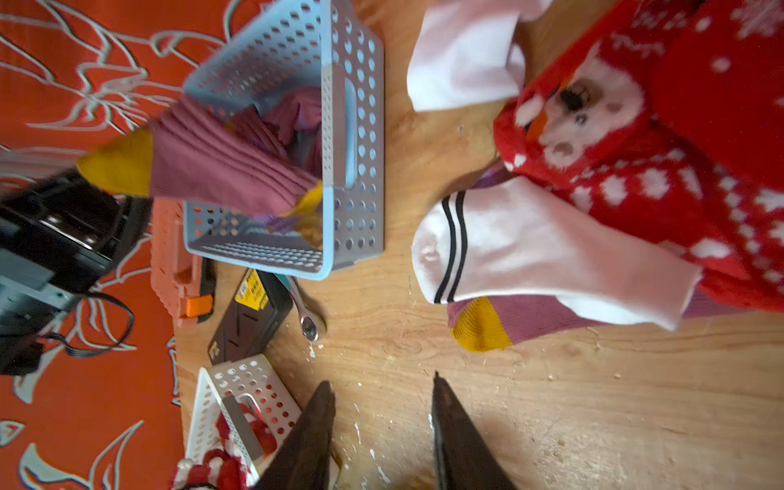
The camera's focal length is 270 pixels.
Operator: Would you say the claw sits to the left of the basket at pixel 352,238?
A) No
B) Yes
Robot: A)
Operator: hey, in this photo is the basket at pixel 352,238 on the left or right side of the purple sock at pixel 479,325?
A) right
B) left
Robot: B)
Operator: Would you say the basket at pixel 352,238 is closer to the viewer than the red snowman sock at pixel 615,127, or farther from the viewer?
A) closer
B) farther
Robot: B)
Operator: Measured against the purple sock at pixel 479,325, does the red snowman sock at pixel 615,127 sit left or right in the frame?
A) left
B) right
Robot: B)
